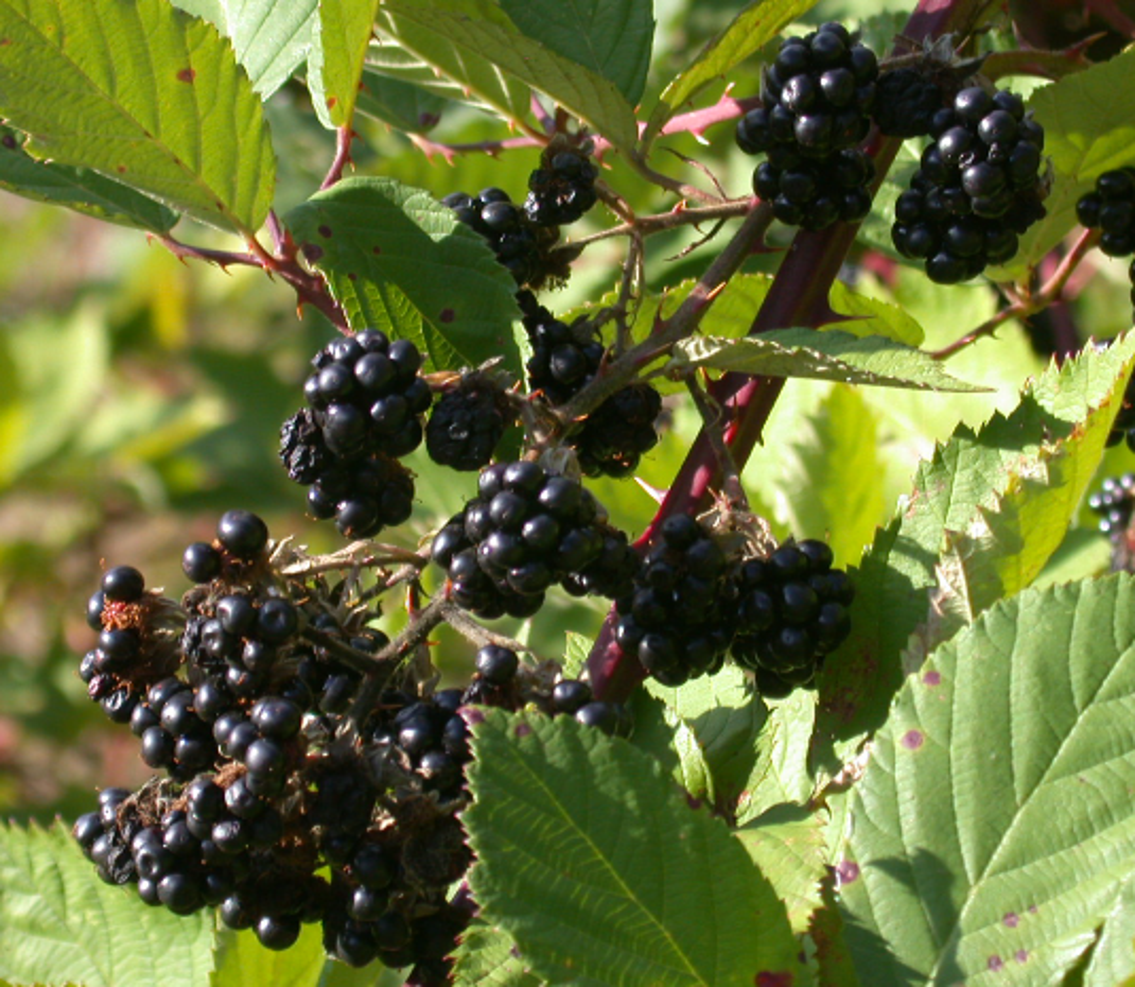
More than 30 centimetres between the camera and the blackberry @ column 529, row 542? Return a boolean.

false

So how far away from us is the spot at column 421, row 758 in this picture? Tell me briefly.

The spot at column 421, row 758 sits about 23.7 centimetres away.

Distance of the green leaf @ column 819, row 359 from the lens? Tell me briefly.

23.2 centimetres or so.

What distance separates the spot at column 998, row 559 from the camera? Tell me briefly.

24.8 centimetres or so.

